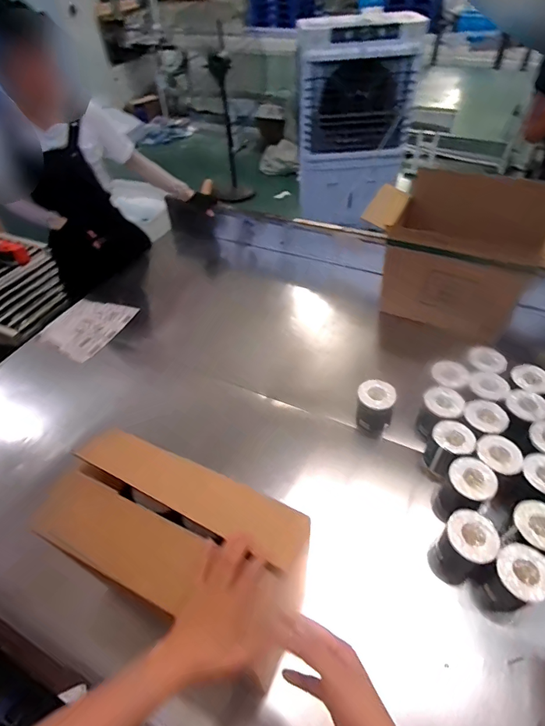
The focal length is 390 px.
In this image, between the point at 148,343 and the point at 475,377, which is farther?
the point at 148,343

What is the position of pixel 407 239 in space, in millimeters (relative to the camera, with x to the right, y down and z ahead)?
(387, -355, 1133)

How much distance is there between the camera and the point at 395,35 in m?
2.02

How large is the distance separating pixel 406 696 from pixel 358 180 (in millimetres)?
2520

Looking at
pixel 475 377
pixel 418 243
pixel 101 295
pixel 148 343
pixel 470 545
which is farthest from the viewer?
pixel 148 343

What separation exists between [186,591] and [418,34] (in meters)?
2.63

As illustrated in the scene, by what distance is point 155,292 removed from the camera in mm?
1921

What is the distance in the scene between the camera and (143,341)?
187.5 cm

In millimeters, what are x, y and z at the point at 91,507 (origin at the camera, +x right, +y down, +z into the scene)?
(-406, 324, 883)

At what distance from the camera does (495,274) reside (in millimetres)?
1060

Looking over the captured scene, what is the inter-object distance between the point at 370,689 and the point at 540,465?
675 mm

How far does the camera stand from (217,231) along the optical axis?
6.140 ft

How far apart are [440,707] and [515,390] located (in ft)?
2.25

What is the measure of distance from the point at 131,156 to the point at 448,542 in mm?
1639

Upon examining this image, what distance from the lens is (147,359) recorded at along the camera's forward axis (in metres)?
1.86

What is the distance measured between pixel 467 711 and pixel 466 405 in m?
0.59

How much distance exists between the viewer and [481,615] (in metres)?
0.79

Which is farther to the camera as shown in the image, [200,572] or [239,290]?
[239,290]

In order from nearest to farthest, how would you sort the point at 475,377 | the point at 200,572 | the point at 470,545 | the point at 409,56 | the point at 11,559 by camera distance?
the point at 200,572, the point at 470,545, the point at 11,559, the point at 475,377, the point at 409,56

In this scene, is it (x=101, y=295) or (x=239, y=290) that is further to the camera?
(x=239, y=290)

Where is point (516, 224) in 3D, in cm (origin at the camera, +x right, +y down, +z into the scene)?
(61.3, -34.8, 99.4)

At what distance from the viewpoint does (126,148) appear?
1487mm

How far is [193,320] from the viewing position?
1.93 meters
